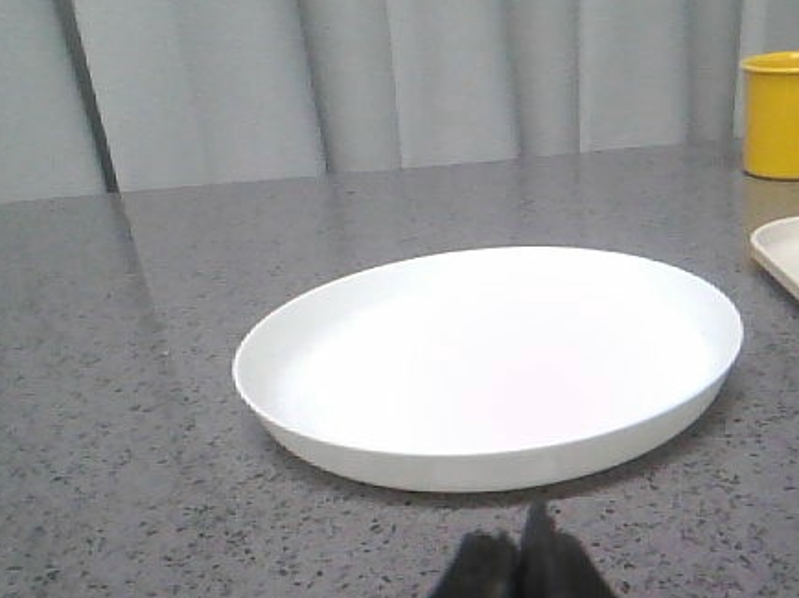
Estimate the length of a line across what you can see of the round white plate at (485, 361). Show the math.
Physical span ≈ 16.9 cm
Opposite edges: (235, 391), (738, 350)
Apparent span = √((738 − 235)² + (391 − 350)²) = 505 px
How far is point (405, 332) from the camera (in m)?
0.390
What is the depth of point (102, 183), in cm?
67.1
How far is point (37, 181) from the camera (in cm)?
65.8
